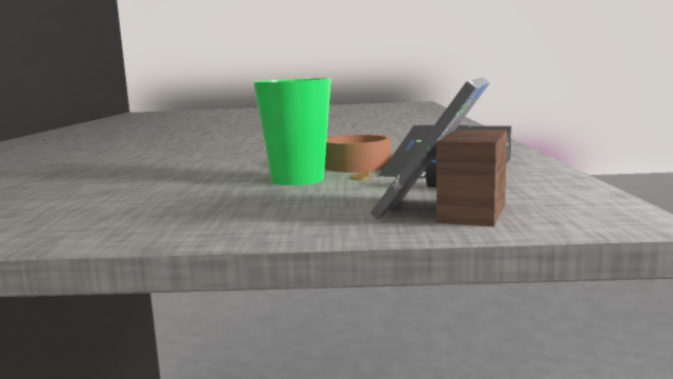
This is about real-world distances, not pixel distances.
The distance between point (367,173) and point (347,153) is 3.6 centimeters.
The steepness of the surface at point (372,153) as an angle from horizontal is 89°.
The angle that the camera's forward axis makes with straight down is 78°.
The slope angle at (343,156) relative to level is 89°.
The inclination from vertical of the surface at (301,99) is 7°.
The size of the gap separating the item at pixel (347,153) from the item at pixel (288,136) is 2.5 centimeters.
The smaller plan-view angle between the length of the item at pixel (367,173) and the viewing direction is 13°.
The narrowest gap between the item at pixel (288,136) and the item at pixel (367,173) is 2.9 centimeters.
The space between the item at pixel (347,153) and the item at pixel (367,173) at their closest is 0.7 centimeters.
